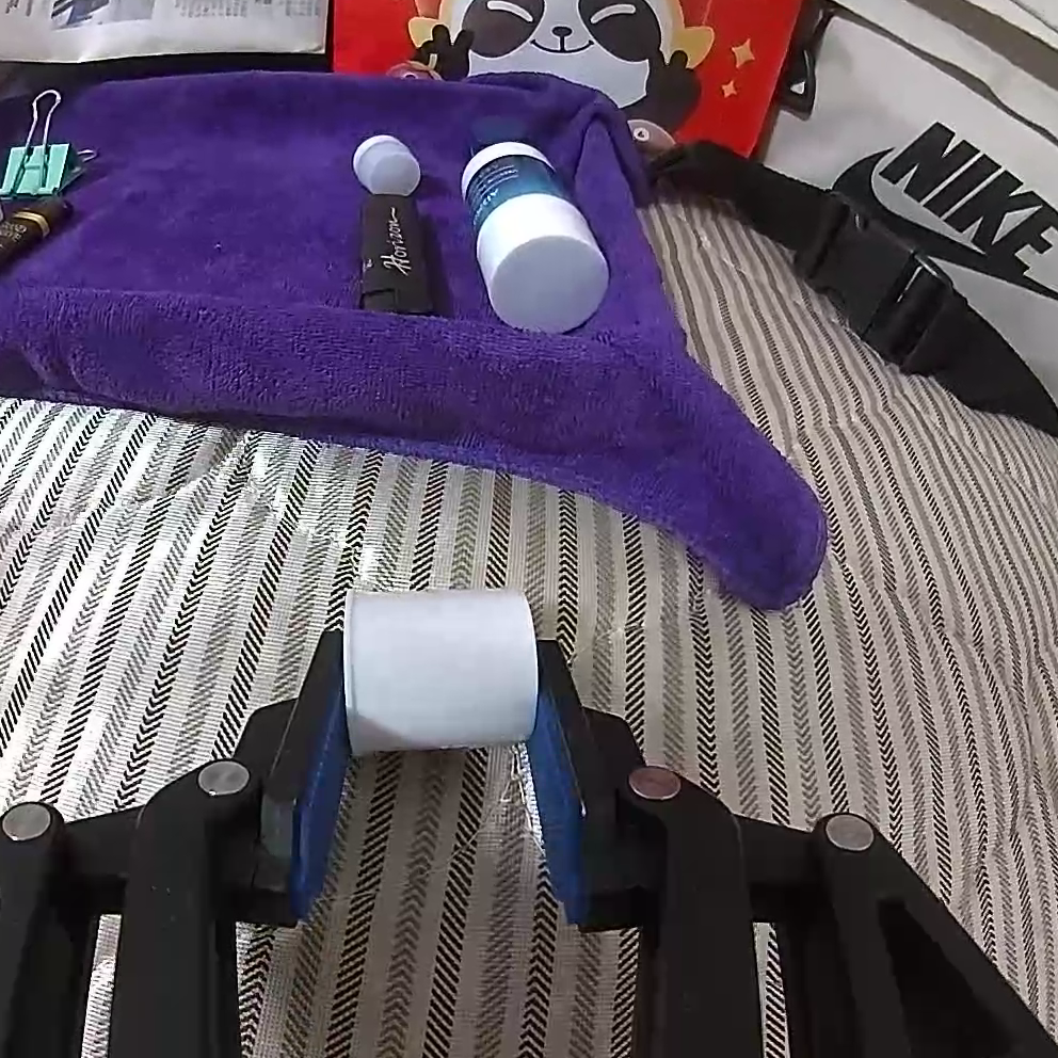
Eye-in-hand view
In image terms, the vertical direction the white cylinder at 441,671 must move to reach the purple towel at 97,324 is up.
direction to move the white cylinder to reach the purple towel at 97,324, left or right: left
